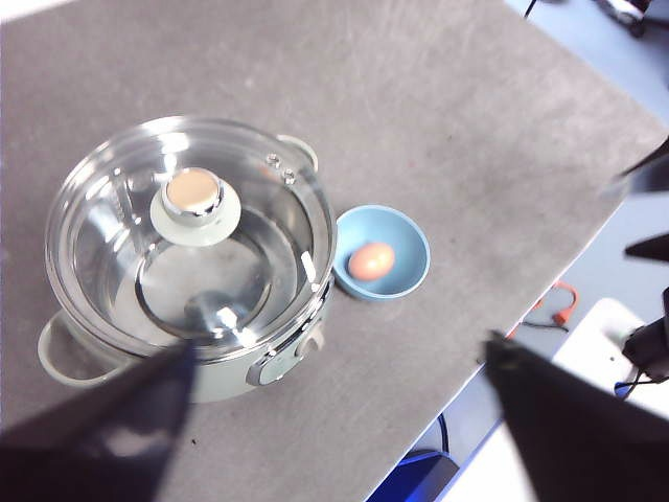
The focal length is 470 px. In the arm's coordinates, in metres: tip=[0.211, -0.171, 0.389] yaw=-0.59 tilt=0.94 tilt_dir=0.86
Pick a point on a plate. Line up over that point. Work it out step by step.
Plate: pixel (402, 235)
Going straight down, the gripper lands at: (280, 495)
Gap right in the picture ≈ 0.125 m
Gap up in the picture ≈ 0.269 m
Picture right, in the arm's axes = (cos(yaw), sin(yaw)) = (cos(-0.59), sin(-0.59)) = (0.831, -0.556)
Picture up, in the arm's axes = (-sin(yaw), cos(yaw)) = (0.556, 0.831)
Move = gap right × picture right + gap up × picture up = 0.125 × (0.831, -0.556) + 0.269 × (0.556, 0.831) = (0.253, 0.154) m
New position = tip + move = (0.211, -0.171) + (0.253, 0.154) = (0.464, -0.017) m
Distance to move = √(0.253² + 0.154²) = 0.296 m
Lined up to begin with (within 0.02 m)? 0.296 ≥ 0.02, so no
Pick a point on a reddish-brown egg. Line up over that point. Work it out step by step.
Reddish-brown egg: pixel (371, 260)
Going straight down, the gripper lands at: (280, 495)
Gap right in the picture ≈ 0.086 m
Gap up in the picture ≈ 0.232 m
Picture right, in the arm's axes = (cos(yaw), sin(yaw)) = (cos(-0.59), sin(-0.59)) = (0.831, -0.556)
Picture up, in the arm's axes = (-sin(yaw), cos(yaw)) = (0.556, 0.831)
Move = gap right × picture right + gap up × picture up = 0.086 × (0.831, -0.556) + 0.232 × (0.556, 0.831) = (0.200, 0.145) m
New position = tip + move = (0.211, -0.171) + (0.200, 0.145) = (0.411, -0.026) m
Distance to move = √(0.200² + 0.145²) = 0.247 m
Lined up to begin with (within 0.02 m)? 0.247 ≥ 0.02, so no
